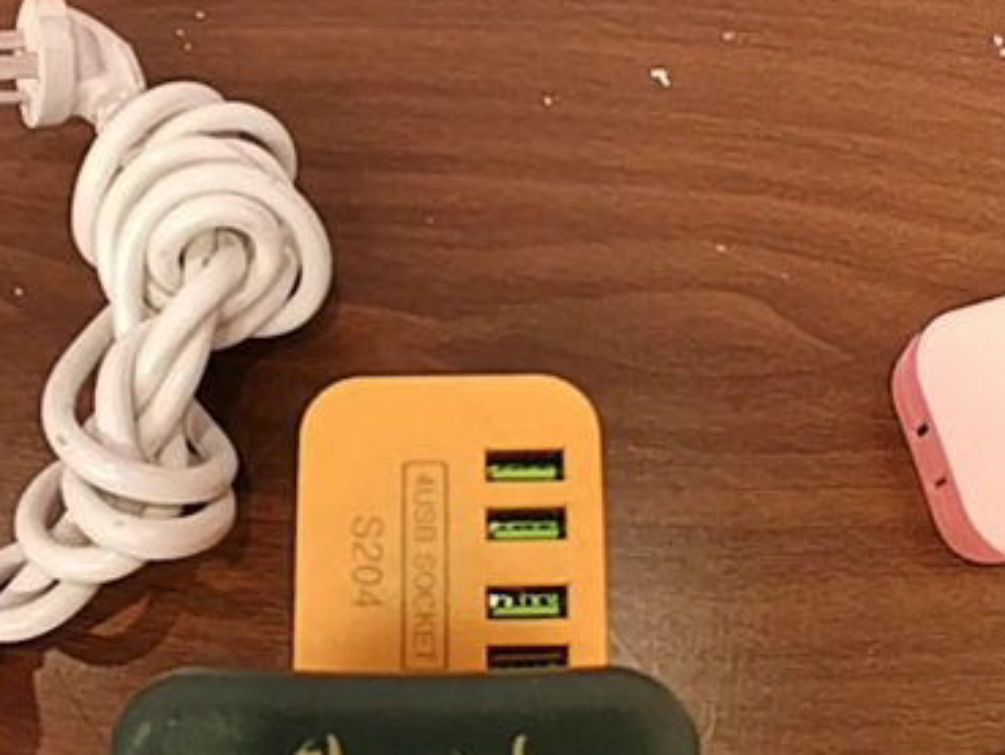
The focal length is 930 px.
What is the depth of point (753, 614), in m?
0.182
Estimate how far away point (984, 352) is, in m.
0.177
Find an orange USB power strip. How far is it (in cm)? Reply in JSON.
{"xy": [450, 516], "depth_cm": 14.3}
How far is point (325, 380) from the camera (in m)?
0.215
